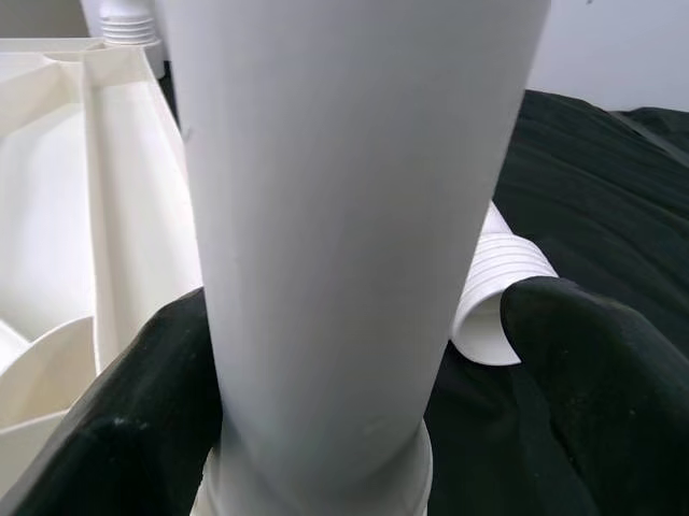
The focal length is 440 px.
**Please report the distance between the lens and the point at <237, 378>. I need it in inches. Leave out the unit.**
2.4

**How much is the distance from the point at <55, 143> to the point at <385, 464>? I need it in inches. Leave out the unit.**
12.8

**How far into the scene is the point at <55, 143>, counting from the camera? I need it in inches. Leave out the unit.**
11.7

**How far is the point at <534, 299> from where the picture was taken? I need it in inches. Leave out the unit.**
3.3

